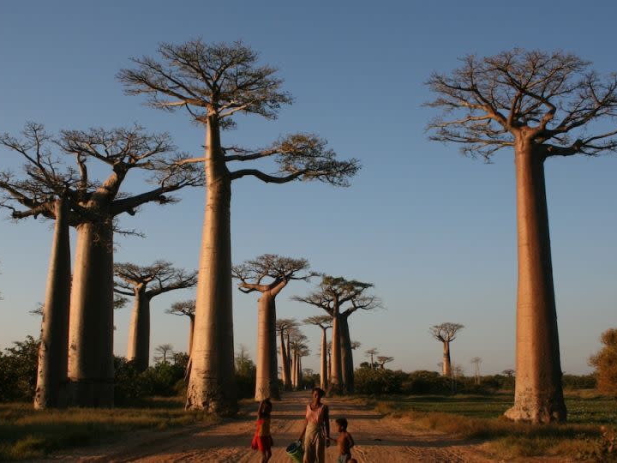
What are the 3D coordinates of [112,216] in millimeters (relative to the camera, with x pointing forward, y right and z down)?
(18555, -5458, -418)

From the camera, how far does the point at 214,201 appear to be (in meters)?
17.4

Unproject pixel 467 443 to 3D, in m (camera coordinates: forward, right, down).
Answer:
(11.32, 2.63, 3.52)

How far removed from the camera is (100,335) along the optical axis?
17939 millimetres

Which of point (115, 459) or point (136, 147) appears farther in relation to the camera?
point (136, 147)

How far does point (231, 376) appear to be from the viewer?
661 inches

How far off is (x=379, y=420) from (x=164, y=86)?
1039 cm

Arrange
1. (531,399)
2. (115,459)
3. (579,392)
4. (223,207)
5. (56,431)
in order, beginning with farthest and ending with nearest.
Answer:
(579,392) > (223,207) > (531,399) > (56,431) > (115,459)

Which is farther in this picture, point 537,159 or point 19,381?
point 19,381

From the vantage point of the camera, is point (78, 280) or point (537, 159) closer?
point (537, 159)

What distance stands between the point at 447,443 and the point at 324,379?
1680 inches

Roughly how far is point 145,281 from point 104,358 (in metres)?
15.5

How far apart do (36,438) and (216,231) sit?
8.38 metres

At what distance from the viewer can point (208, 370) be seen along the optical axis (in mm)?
16329

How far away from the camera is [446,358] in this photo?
5486 cm

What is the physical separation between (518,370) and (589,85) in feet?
21.0

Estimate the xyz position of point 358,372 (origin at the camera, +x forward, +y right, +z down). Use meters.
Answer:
(46.70, 3.44, 9.73)

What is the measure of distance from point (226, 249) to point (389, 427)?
5.85m

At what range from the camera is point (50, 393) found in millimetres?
15804

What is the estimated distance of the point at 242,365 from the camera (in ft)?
130

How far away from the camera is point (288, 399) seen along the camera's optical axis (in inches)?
1250

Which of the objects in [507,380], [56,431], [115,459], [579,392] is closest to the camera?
[115,459]

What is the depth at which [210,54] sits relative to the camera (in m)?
17.1
